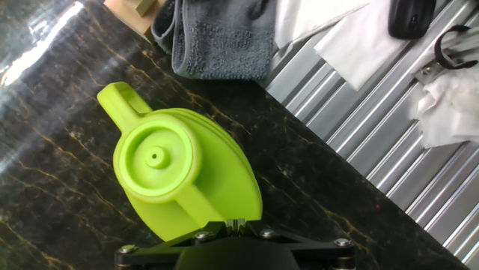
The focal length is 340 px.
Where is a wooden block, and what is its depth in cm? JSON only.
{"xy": [138, 22], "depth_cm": 40.0}
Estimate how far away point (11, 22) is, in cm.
44.5
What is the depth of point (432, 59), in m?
0.479
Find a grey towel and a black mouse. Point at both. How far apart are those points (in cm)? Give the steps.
Grey towel: at (215, 33), depth ~ 42.3 cm
Black mouse: at (412, 12), depth ~ 45.9 cm
Gap in the image plane ~ 26.6 cm
Depth gap = 45.9 - 42.3 = 3.6 cm
Straight-line distance = sqrt(gap in the image plane**2 + depth gap**2) = sqrt(26.6**2 + 3.6**2) = 26.8 cm
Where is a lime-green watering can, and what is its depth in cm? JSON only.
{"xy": [183, 172], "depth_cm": 29.7}
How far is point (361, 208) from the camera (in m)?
0.490
